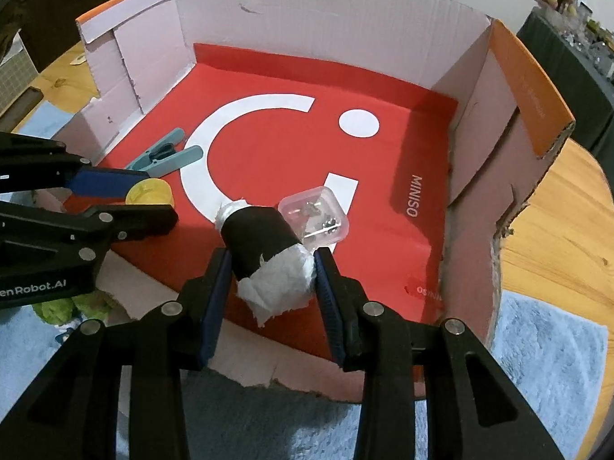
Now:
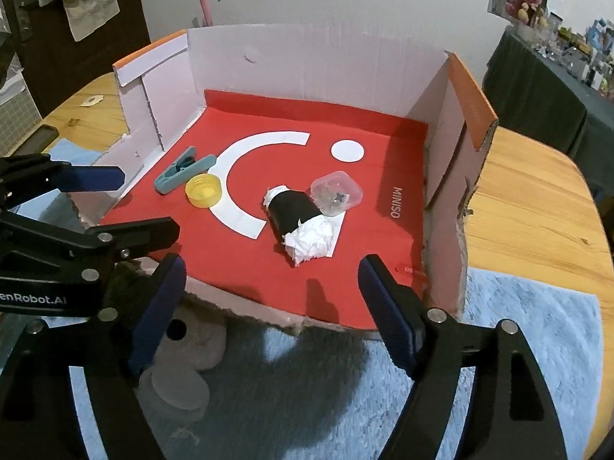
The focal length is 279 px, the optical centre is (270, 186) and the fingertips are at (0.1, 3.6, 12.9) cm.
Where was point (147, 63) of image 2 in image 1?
[120, 15]
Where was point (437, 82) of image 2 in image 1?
[473, 52]
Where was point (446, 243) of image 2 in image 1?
[473, 260]
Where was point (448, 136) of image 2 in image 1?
[487, 122]
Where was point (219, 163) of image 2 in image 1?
[202, 129]
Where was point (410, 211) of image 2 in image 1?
[430, 209]
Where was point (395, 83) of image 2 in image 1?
[422, 48]
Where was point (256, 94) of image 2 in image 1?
[255, 49]
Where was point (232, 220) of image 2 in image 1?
[210, 205]
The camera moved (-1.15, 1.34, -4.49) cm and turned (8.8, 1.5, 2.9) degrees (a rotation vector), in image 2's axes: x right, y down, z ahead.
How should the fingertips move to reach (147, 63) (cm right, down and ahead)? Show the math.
Same point in image 1: (120, 15)
Lens distortion: too large to triangulate
Depth by eye ≈ 22.5 cm
Right of the camera ≈ -11.6 cm
Down from the camera ≈ -11.5 cm
From the fingertips = (right, down, depth) − fingertips = (-11.6, -11.5, 22.5) − (0.1, 3.6, 12.9) = (-11.7, -15.1, 9.6) cm
Between the fingers? no
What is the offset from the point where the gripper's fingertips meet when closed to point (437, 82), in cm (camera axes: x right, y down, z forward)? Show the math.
Same point in image 1: (473, 52)
Lens distortion: too large to triangulate
Depth by eye ≈ 20.3 cm
Right of the camera ≈ 14.8 cm
Down from the camera ≈ -9.3 cm
From the fingertips = (right, down, depth) − fingertips = (14.8, -9.3, 20.3) − (0.1, 3.6, 12.9) = (14.7, -12.9, 7.4) cm
Between the fingers? no
